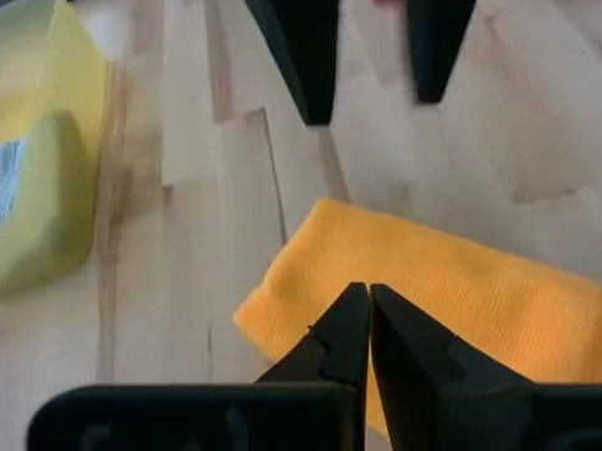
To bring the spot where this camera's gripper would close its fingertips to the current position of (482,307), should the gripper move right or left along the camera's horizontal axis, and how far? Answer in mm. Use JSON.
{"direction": "right", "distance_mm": 61}

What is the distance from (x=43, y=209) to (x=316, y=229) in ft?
0.575

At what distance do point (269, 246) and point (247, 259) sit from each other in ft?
0.051

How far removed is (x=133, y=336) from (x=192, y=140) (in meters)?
0.150

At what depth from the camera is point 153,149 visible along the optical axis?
328 mm

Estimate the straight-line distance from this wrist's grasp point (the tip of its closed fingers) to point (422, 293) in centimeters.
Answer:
8.6

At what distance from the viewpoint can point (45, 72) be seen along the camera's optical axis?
0.317 meters

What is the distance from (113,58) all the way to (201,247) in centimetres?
25.4

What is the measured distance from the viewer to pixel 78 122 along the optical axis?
1.092 feet

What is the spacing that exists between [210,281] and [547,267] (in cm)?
18.6

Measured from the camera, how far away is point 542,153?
225 mm

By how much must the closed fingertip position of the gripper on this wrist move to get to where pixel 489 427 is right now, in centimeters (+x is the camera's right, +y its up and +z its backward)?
(0.1, -0.1, 6.8)

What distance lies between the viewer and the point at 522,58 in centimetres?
26.1

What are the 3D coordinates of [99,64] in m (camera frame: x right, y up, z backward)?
(-0.186, 0.150, -0.390)

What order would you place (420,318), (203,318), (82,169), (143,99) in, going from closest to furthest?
(420,318), (203,318), (82,169), (143,99)

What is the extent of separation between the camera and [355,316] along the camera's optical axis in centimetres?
8.2

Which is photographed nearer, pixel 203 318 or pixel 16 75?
pixel 203 318

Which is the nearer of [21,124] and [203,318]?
[203,318]

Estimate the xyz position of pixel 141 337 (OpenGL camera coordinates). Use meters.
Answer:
(-0.096, -0.068, -0.252)

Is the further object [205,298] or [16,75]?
[16,75]

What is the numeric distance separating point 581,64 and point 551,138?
6.2cm

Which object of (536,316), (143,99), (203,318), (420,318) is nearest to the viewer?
(420,318)

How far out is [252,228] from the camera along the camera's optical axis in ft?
0.865

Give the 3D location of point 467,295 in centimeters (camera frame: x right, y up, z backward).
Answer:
(7.5, -3.1, -17.7)

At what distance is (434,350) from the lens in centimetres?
6.7

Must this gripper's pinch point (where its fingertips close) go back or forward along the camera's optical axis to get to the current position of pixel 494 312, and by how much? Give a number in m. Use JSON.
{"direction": "forward", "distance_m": 0.061}

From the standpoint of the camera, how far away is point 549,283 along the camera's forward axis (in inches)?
6.55
